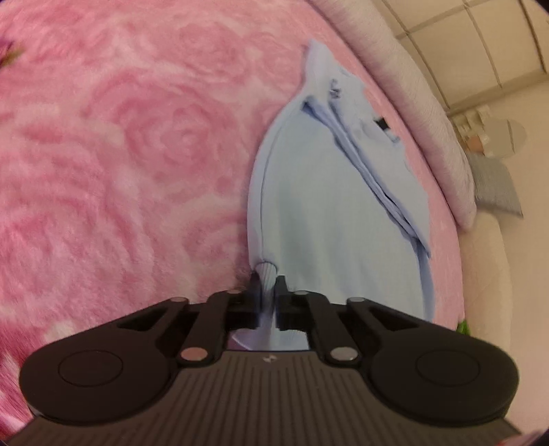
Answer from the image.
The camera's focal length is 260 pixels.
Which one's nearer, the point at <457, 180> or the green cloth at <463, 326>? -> green cloth at <463, 326>
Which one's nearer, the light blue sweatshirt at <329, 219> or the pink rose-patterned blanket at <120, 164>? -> pink rose-patterned blanket
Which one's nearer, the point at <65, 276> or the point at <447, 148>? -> point at <65, 276>
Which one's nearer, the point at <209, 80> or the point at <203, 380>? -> point at <203, 380>
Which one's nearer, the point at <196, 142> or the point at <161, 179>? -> point at <161, 179>
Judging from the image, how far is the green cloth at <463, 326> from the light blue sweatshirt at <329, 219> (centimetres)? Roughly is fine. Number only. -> 87
